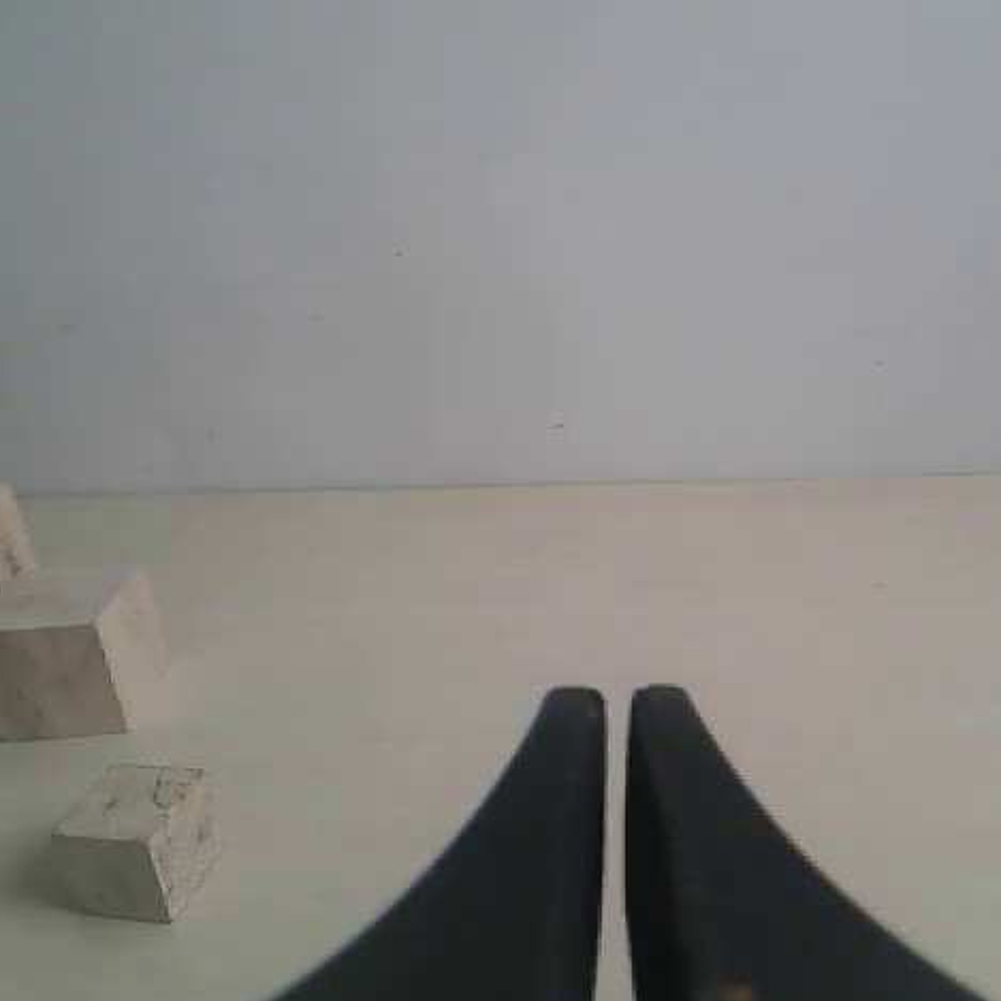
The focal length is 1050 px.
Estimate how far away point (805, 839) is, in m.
0.41
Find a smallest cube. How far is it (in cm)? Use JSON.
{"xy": [137, 844], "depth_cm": 36.9}
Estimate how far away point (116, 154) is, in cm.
62.7
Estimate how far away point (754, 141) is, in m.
0.59
